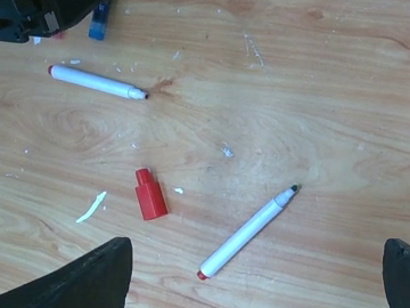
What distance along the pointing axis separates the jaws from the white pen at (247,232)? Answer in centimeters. 7.7 cm
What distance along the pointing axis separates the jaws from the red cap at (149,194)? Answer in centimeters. 10.5 cm
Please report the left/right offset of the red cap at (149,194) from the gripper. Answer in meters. Left by 0.066 m
